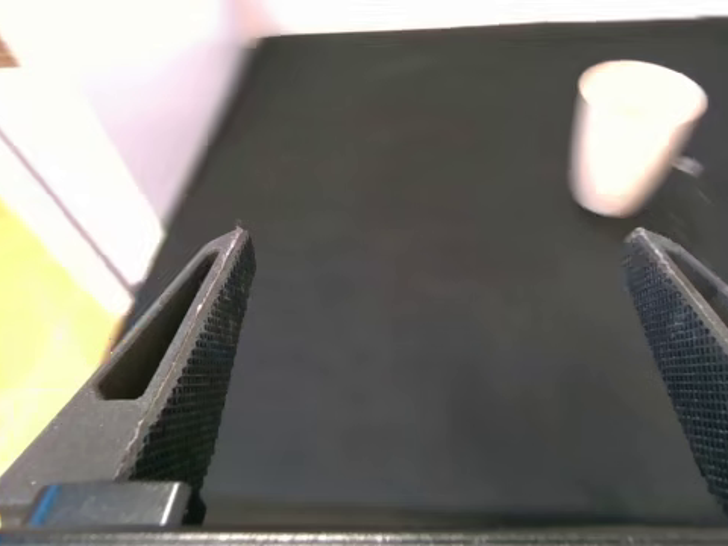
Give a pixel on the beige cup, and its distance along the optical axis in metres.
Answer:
[630, 135], 0.340 metres

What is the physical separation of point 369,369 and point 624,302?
0.642 feet

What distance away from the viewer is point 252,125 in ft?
1.908

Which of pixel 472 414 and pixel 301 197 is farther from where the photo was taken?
pixel 301 197

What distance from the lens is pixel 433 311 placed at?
1.215 ft

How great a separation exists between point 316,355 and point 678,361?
0.938 feet

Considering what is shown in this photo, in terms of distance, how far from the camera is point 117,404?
78mm

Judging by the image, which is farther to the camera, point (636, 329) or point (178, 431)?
point (636, 329)

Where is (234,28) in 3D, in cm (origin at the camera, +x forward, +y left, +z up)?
(66.4, 17.3, 32.9)

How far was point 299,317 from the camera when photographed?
0.382 metres

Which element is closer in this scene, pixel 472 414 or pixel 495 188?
pixel 472 414

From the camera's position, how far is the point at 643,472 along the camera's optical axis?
10.84 inches

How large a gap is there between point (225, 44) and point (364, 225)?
362mm

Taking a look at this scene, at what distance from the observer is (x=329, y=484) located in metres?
0.296

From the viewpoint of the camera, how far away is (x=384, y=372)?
0.342 m

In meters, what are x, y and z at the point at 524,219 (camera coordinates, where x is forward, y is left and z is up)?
(0.423, -0.141, 0.047)

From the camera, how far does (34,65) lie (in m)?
0.354

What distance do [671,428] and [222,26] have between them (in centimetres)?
64.4
